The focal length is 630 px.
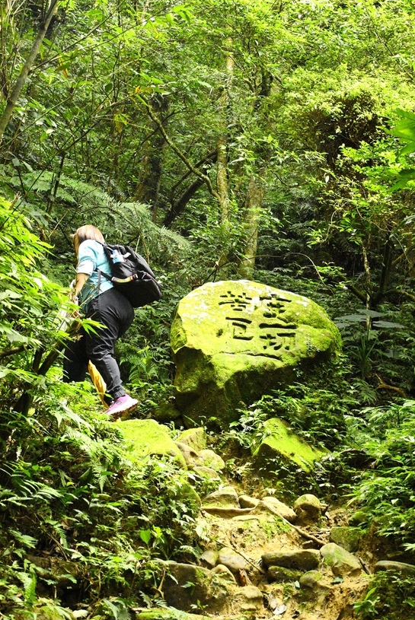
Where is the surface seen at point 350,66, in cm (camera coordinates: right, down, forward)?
(209, -356, 924)

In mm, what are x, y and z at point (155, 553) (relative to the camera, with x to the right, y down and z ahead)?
(-317, 1495, 3843)

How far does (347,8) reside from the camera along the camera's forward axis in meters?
9.40

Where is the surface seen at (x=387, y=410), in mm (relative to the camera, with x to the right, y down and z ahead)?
(1727, 962, 5998)

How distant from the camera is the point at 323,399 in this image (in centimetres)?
653

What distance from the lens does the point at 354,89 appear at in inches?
324

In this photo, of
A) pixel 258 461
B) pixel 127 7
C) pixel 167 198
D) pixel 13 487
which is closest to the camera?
pixel 13 487

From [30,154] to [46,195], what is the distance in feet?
2.05

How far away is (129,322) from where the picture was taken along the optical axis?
5.83 m

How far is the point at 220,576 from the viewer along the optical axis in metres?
4.03

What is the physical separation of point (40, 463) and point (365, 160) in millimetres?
5958

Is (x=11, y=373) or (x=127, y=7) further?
(x=127, y=7)

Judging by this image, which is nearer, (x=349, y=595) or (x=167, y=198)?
(x=349, y=595)

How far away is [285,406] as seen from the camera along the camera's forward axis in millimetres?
6391

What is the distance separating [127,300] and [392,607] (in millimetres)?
3316

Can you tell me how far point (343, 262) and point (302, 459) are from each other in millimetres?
6053

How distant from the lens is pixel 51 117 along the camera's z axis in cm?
814

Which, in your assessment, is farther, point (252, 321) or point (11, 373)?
point (252, 321)

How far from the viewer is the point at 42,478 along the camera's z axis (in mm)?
3654

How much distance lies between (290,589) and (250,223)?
6804 mm

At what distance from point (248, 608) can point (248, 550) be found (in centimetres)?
66

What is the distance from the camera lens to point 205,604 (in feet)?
12.3

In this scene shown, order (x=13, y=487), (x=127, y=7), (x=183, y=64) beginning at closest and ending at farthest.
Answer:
1. (x=13, y=487)
2. (x=127, y=7)
3. (x=183, y=64)
